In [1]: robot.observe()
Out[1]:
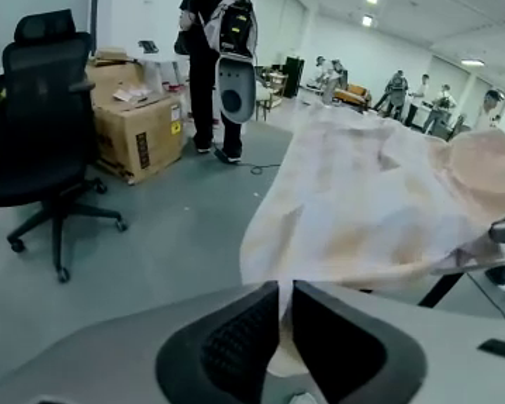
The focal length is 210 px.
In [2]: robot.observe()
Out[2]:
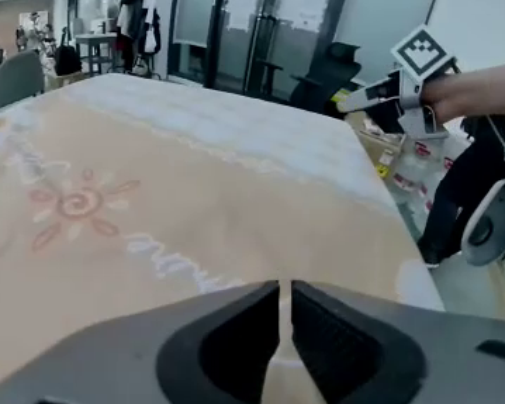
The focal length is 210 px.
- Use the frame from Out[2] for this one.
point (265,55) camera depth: 231 centimeters.
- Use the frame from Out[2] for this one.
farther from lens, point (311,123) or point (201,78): Point (201,78).
